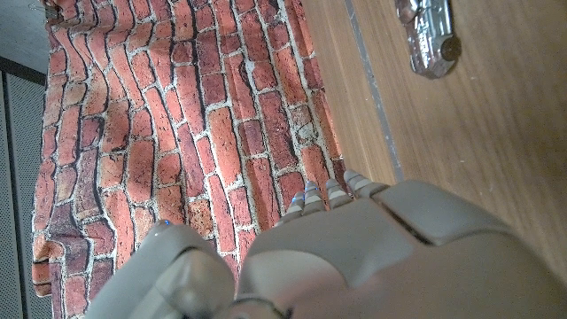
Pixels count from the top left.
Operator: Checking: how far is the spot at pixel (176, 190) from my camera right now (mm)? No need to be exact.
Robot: about 527 mm
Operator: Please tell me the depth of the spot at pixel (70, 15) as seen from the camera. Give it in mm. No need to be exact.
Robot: about 717 mm
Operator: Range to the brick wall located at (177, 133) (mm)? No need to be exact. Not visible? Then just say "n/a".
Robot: about 564 mm
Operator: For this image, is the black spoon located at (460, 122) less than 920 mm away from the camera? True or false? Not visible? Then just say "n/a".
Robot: n/a
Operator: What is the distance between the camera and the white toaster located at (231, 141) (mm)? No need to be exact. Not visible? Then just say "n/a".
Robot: n/a
